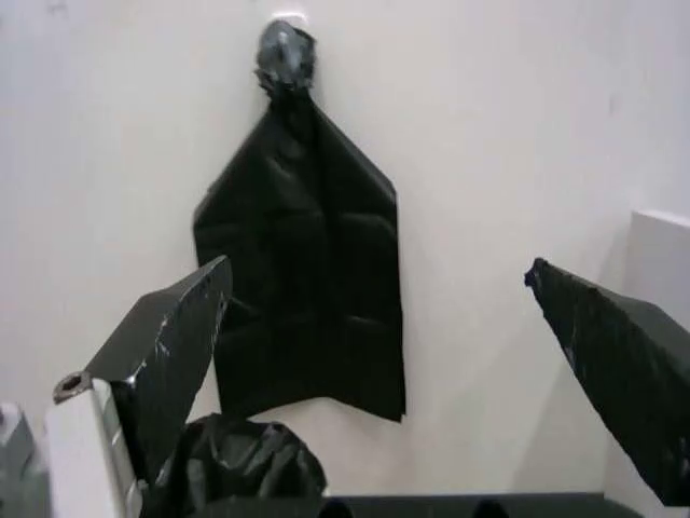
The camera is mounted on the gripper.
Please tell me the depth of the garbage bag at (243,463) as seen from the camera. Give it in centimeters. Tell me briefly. Approximately 39.8 centimeters.
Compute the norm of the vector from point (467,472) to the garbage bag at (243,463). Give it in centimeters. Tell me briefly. Close to 40.3 centimeters.
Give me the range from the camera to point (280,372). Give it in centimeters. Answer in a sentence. The depth is 56.0 centimeters.
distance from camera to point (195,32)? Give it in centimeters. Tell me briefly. 49.6 centimeters from the camera.
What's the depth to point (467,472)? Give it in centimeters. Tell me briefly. Somewhere near 60.2 centimeters.
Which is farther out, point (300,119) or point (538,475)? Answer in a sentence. It would be point (538,475).
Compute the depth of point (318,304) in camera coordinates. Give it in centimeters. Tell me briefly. 53.5 centimeters from the camera.
